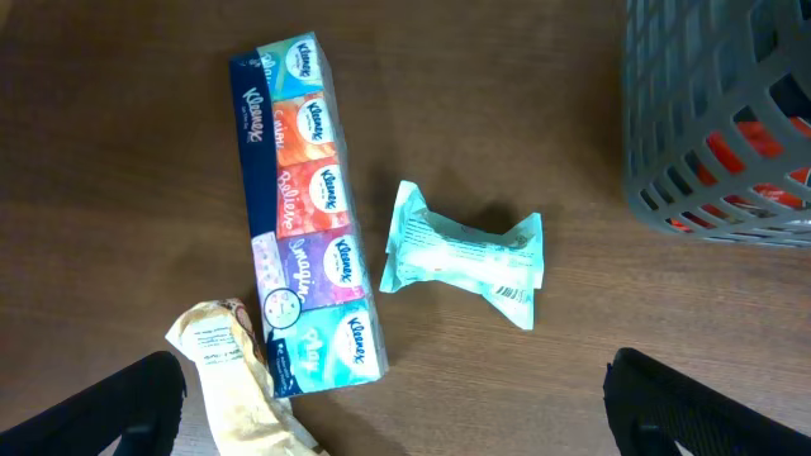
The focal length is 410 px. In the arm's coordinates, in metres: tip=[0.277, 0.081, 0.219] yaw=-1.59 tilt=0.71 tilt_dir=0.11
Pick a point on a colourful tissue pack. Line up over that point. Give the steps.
Colourful tissue pack: pixel (322, 333)
Where the gripper would land: (435, 345)
Gap right in the picture ~ -0.072 m
Gap up in the picture ~ 0.009 m
Picture right, in the arm's axes = (cos(yaw), sin(yaw)) = (cos(-1.59), sin(-1.59)) = (-0.019, -1.000)
Picture up, in the arm's axes = (-sin(yaw), cos(yaw)) = (1.000, -0.019)
Move = gap right * picture right + gap up * picture up = -0.072 * (-0.019, -1.000) + 0.009 * (1.000, -0.019) = (0.010, 0.072) m
New position = tip + move = (0.277, 0.081) + (0.010, 0.072) = (0.287, 0.153) m
Distance to move = sqrt(0.010**2 + 0.072**2) = 0.073 m
Lined up already (within 0.02 m)? 0.073 >= 0.02, so no
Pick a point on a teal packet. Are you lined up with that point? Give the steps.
Teal packet: pixel (440, 251)
Where the gripper would land: (435, 345)
Gap right in the picture ~ 0.006 m
Gap up in the picture ~ 0.064 m
Picture right, in the arm's axes = (cos(yaw), sin(yaw)) = (cos(-1.59), sin(-1.59)) = (-0.019, -1.000)
Picture up, in the arm's axes = (-sin(yaw), cos(yaw)) = (1.000, -0.019)
Move = gap right * picture right + gap up * picture up = 0.006 * (-0.019, -1.000) + 0.064 * (1.000, -0.019) = (0.064, -0.007) m
New position = tip + move = (0.277, 0.081) + (0.064, -0.007) = (0.341, 0.074) m
Distance to move = sqrt(0.064**2 + (-0.007)**2) = 0.064 m
Lined up (within 0.02 m)? 0.064 >= 0.02, so no
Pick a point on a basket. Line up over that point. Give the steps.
Basket: pixel (716, 62)
Where the gripper would land: (435, 345)
Gap right in the picture ~ 0.128 m
Gap up in the picture ~ 0.123 m
Picture right, in the arm's axes = (cos(yaw), sin(yaw)) = (cos(-1.59), sin(-1.59)) = (-0.019, -1.000)
Picture up, in the arm's axes = (-sin(yaw), cos(yaw)) = (1.000, -0.019)
Move = gap right * picture right + gap up * picture up = 0.128 * (-0.019, -1.000) + 0.123 * (1.000, -0.019) = (0.121, -0.130) m
New position = tip + move = (0.277, 0.081) + (0.121, -0.130) = (0.398, -0.049) m
Distance to move = sqrt(0.121**2 + (-0.130)**2) = 0.178 m
Lined up already (within 0.02 m)? 0.178 >= 0.02, so no
